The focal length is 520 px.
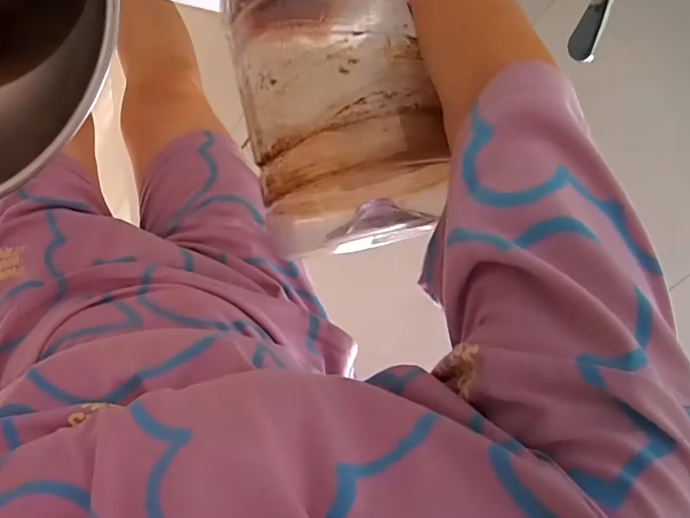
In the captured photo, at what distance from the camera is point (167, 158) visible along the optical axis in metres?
0.53

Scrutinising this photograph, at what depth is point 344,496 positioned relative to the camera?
174 millimetres

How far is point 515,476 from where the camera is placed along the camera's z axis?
0.17 m

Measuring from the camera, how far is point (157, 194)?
526 millimetres

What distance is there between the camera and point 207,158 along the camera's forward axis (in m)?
0.54

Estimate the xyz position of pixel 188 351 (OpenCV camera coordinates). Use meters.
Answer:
(-0.088, 0.054, 0.285)

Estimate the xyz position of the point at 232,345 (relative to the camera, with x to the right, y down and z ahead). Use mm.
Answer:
(-67, 53, 307)

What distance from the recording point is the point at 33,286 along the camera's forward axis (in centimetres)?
39.8

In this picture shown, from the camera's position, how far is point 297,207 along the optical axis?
18.84 inches

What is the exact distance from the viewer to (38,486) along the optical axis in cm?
17.1

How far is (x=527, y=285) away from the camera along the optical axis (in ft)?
0.70

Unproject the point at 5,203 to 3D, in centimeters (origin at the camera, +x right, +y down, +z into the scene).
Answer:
(-34.8, -5.5, 44.7)
